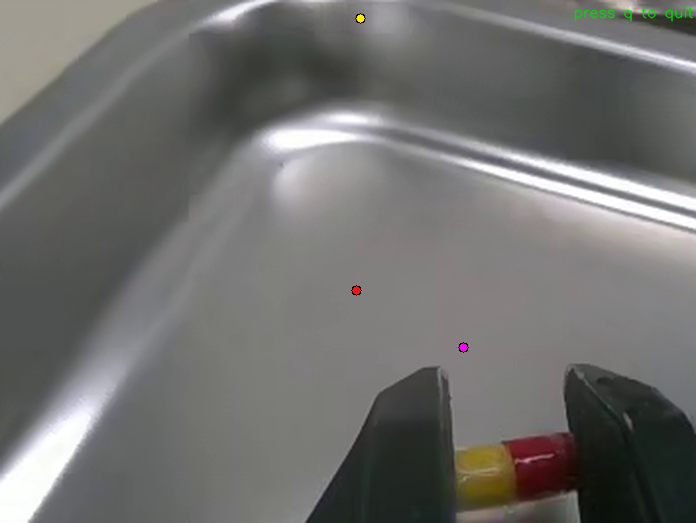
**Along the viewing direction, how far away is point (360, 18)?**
From the viewpoint of this photo, point (360, 18) is 0.162m away.

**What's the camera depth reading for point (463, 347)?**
From where the picture was taken, point (463, 347) is about 0.128m away.

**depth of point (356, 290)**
Seen from the camera, point (356, 290) lies at a depth of 0.138m.

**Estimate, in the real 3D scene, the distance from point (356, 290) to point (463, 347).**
The 3D distance between point (356, 290) and point (463, 347) comes to 0.022m.

